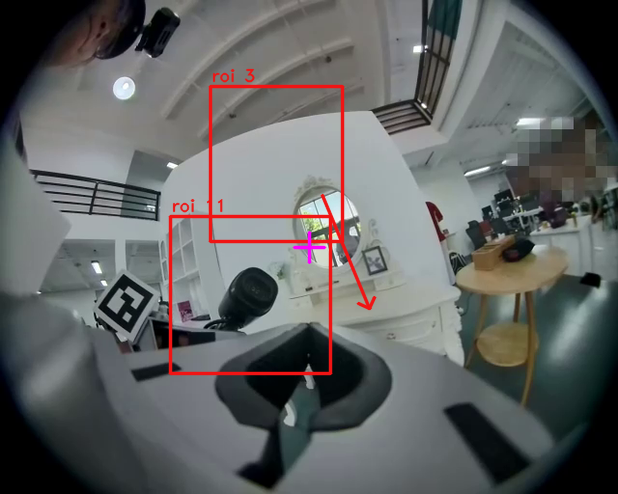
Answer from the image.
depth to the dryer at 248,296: 0.174 metres
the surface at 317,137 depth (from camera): 1.031 metres
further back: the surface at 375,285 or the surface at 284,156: the surface at 284,156
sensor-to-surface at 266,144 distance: 1.217 metres
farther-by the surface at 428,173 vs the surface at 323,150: 1.596 metres
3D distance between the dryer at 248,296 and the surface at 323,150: 1.181 metres
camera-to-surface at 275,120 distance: 2.772 metres
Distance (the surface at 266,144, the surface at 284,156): 0.315 metres
